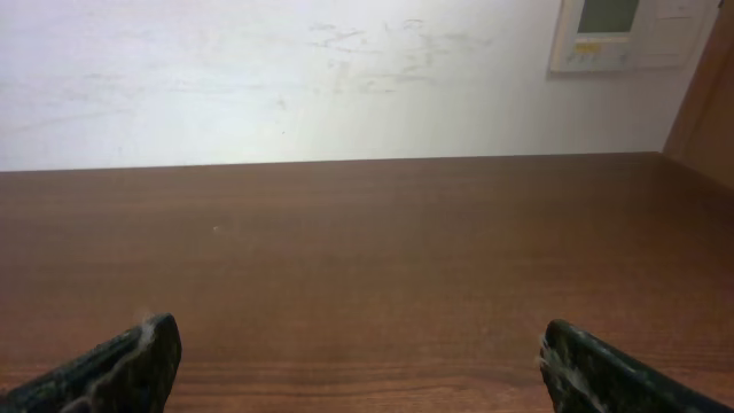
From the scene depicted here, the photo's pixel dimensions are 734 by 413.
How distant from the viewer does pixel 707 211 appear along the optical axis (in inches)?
18.84

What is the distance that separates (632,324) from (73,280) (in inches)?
20.77

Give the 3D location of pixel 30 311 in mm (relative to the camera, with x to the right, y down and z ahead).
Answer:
(-303, 97, 335)

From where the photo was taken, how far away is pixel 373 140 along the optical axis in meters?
0.618

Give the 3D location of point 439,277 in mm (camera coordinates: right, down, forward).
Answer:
(76, 73, 373)

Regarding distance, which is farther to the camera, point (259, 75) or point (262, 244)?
point (259, 75)

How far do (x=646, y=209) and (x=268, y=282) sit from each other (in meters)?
0.486

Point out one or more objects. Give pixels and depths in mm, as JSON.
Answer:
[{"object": "light wall panel", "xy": [625, 32], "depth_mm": 546}]

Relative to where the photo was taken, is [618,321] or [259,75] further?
[259,75]

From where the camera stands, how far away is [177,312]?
334 mm

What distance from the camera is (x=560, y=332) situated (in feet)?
0.287

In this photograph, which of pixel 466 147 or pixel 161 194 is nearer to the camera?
pixel 161 194

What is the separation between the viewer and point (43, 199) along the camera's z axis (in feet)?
1.719

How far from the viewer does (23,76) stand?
535 mm

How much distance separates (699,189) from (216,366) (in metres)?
0.664

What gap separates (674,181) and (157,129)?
0.800 metres

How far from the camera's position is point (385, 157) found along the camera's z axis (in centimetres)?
63.3

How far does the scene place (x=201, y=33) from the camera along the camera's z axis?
1.714ft
